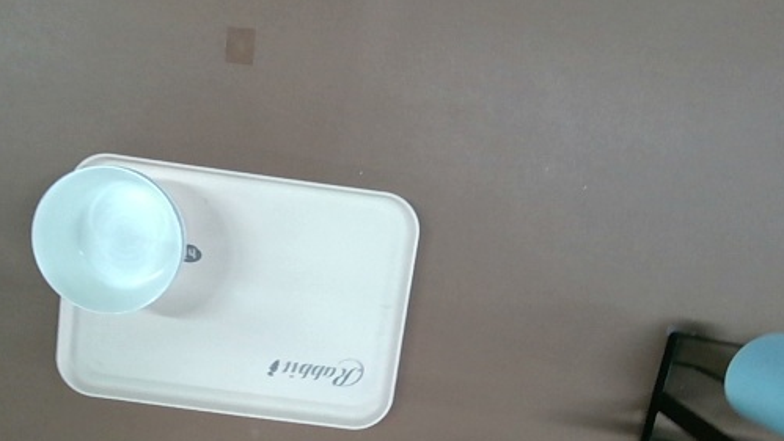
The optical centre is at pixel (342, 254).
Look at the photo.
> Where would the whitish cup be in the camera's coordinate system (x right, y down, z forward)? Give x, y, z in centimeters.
-20.2, -1.2, 52.1
